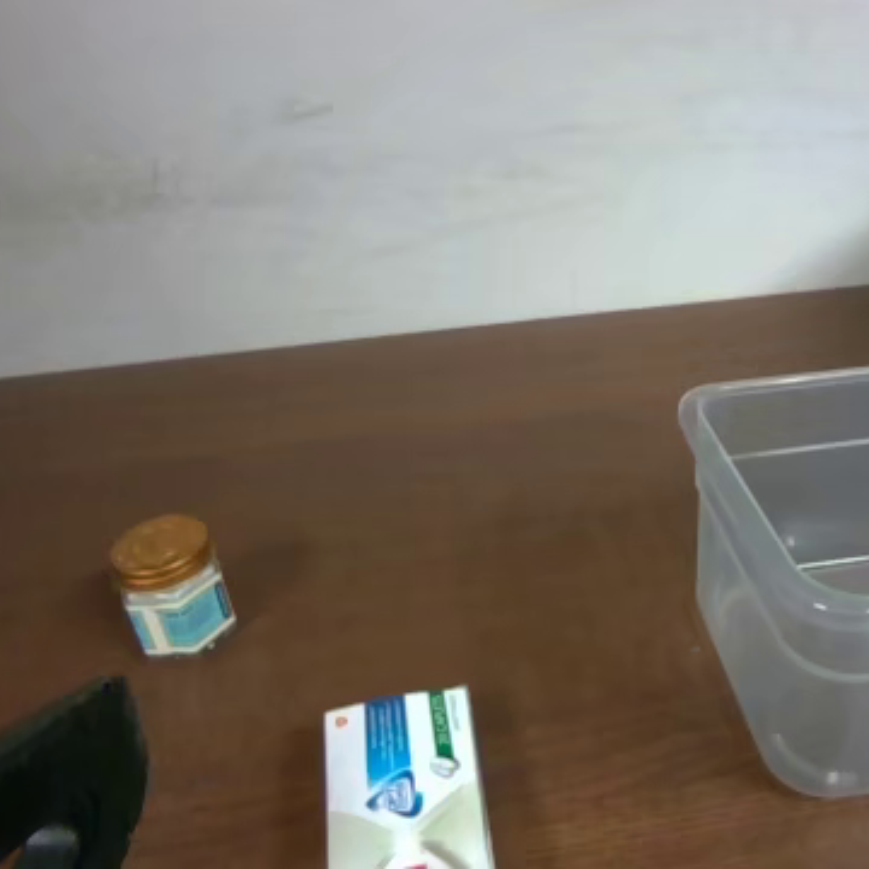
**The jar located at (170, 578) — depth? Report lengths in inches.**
About 12.5 inches.

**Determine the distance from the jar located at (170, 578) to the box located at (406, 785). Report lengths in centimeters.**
About 13.8 centimeters.

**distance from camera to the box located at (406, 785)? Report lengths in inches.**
About 9.8 inches.

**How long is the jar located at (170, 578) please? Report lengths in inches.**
About 2.4 inches.

